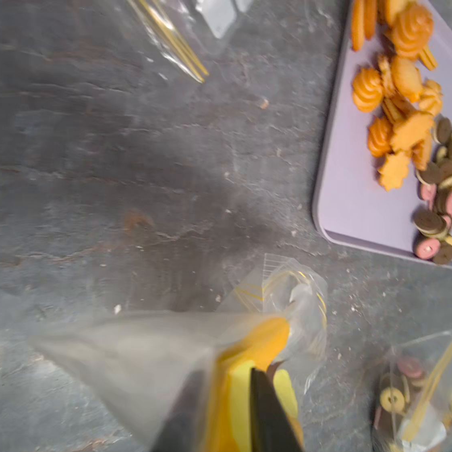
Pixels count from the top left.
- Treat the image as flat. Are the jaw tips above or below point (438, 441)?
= above
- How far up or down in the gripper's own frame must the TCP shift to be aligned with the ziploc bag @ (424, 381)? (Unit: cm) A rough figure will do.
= down 19
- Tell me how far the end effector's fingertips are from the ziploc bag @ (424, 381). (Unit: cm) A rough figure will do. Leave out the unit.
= 33
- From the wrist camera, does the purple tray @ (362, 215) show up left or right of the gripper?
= right
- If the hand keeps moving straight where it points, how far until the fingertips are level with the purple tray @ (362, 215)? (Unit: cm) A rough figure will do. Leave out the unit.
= 22
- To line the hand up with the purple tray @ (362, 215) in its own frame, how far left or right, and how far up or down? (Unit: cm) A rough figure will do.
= right 16 / down 3
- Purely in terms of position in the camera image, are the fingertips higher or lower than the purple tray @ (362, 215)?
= lower
